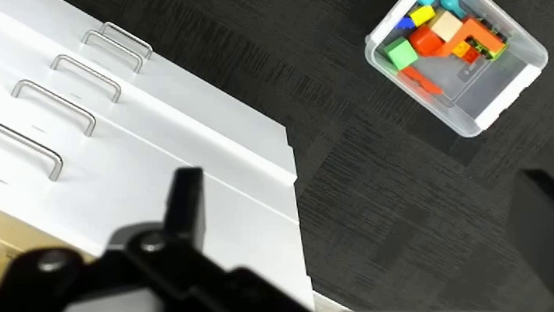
### Range to the spot at column 483, row 254?
5.3 feet

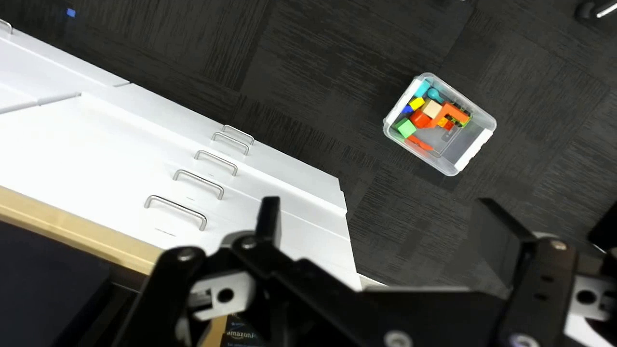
### Range to the spot at column 550, row 94?
4.4 feet

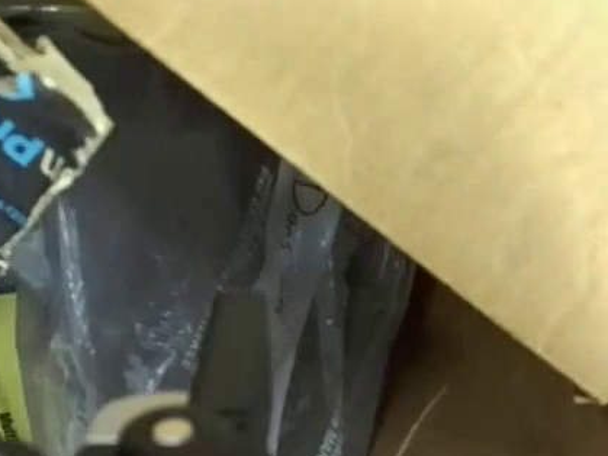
### Range to the spot at column 479, row 222?
0.8 feet

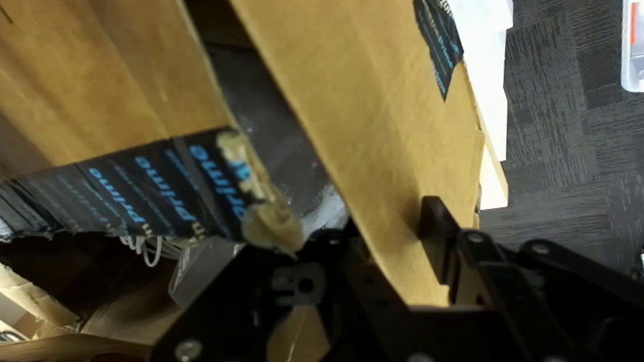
### Range to the spot at column 548, row 168?
4.6 feet

